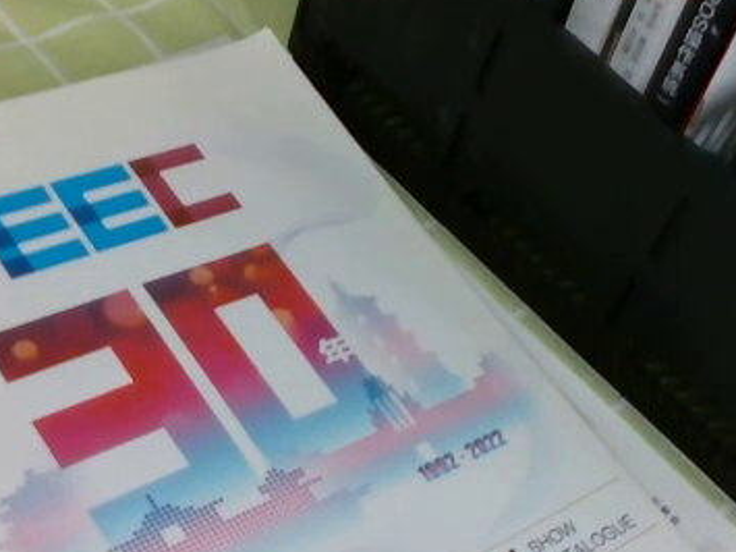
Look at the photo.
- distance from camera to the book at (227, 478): 35.0 centimeters
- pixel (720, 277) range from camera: 36.0 centimeters
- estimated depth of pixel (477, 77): 40.6 centimeters
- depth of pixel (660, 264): 37.6 centimeters
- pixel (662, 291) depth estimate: 38.0 centimeters
